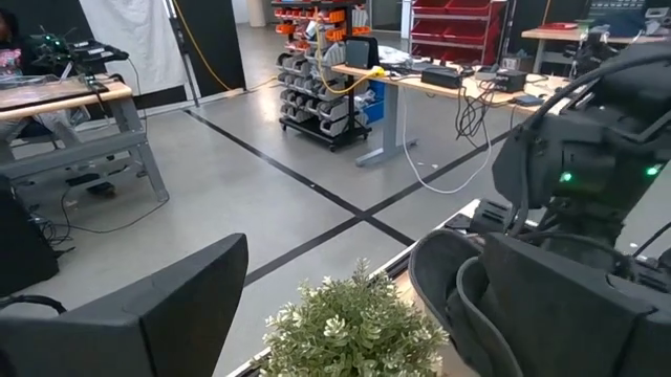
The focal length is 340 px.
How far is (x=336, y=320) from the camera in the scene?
11.96 inches

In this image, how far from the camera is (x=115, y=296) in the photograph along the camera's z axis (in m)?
0.065

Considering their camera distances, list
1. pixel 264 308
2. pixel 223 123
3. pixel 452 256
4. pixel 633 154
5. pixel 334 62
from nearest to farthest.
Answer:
1. pixel 633 154
2. pixel 452 256
3. pixel 264 308
4. pixel 334 62
5. pixel 223 123

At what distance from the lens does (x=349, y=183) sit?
108.86 inches

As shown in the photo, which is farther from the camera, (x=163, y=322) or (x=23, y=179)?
(x=23, y=179)

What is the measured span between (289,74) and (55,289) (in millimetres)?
2519

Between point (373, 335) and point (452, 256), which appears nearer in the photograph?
point (373, 335)

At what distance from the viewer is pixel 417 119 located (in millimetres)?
3930

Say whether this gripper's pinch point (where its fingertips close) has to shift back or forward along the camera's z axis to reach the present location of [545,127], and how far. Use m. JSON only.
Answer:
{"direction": "forward", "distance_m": 0.164}

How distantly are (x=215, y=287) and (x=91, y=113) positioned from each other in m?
3.249

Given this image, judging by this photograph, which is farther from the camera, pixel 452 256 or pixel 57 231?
pixel 57 231

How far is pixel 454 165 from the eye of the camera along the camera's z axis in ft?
9.706

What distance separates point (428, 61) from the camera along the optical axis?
252.2 centimetres

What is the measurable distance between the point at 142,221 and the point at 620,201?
103.33 inches

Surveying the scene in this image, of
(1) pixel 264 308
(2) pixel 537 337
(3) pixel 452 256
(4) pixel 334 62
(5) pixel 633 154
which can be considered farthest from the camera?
(4) pixel 334 62

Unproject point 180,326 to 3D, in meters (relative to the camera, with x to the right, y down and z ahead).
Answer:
(-0.033, 0.028, 0.070)

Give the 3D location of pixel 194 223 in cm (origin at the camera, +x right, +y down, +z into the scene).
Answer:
(-98.8, 21.9, 232.5)

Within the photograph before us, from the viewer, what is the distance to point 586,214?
30.6 cm

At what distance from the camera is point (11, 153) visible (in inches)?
89.80

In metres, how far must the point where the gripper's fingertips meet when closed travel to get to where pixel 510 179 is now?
0.242

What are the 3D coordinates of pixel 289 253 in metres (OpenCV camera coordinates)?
(-0.292, 0.376, 2.050)

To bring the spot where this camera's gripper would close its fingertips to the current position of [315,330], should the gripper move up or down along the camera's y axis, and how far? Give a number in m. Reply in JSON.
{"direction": "down", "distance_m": 0.111}

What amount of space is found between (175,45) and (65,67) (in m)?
1.980

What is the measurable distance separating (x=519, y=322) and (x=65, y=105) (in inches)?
96.23

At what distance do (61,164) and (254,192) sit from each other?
123.8 cm

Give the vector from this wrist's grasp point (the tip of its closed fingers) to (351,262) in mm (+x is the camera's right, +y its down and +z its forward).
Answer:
(68, 392, 1864)

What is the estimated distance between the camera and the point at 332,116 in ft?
10.458
